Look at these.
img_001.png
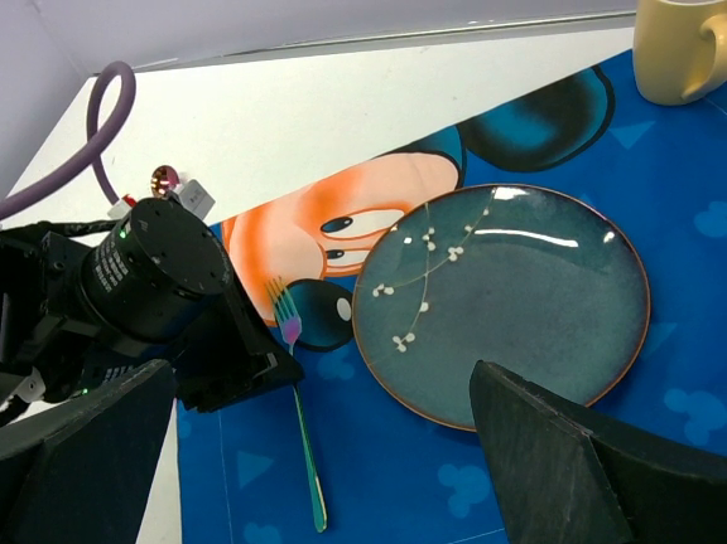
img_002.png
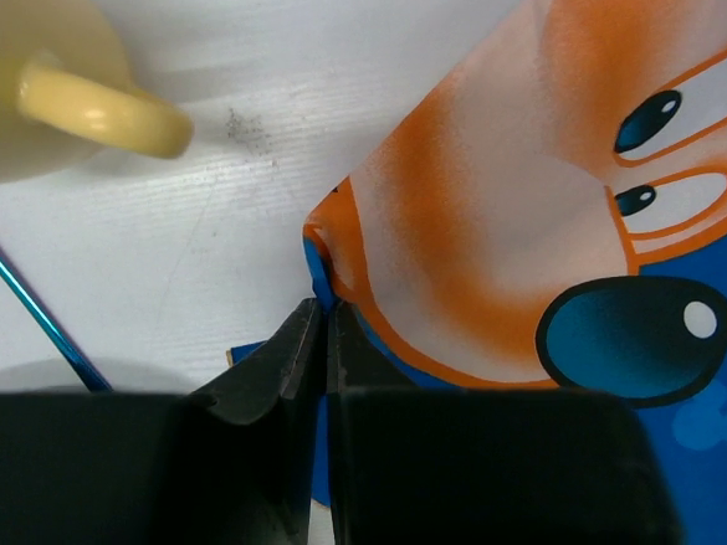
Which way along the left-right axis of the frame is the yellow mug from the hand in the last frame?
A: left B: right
A

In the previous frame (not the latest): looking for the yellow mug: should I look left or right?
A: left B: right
B

